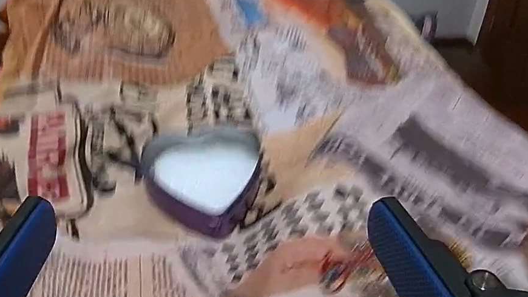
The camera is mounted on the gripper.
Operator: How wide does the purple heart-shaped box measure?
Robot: 3.5 inches
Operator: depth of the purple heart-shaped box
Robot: 10.3 inches
